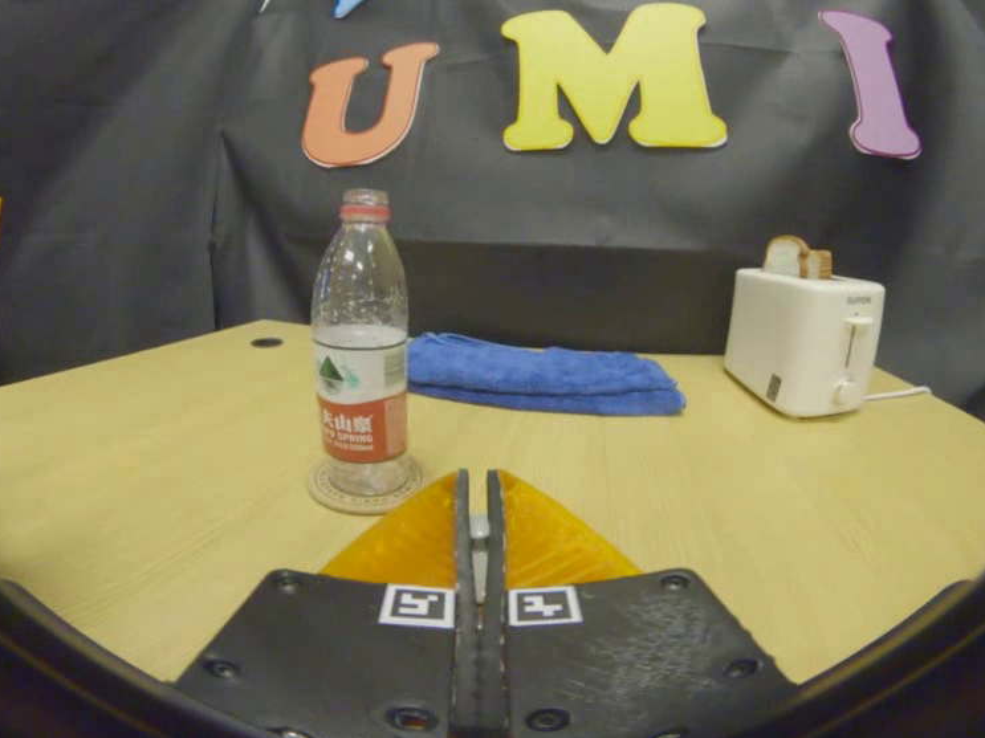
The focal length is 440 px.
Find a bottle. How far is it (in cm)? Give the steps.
Pixel: (357, 284)
Edge pixels: (313, 343), (406, 342)
Span in the image = sqrt((406 - 313)^2 + (343 - 342)^2) = 93 px
Real span ≈ 5.6 cm
Depth = focal length * real span / span in the image = 440 * 5.6 / 93 = 26.5 cm
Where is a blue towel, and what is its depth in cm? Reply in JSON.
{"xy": [463, 370], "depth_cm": 55.7}
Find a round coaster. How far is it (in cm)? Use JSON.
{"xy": [346, 502], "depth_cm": 26.5}
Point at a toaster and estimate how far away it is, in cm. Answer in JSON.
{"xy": [805, 319], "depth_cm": 36.7}
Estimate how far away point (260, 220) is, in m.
0.937
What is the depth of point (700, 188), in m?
0.592
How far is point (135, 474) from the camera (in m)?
0.259
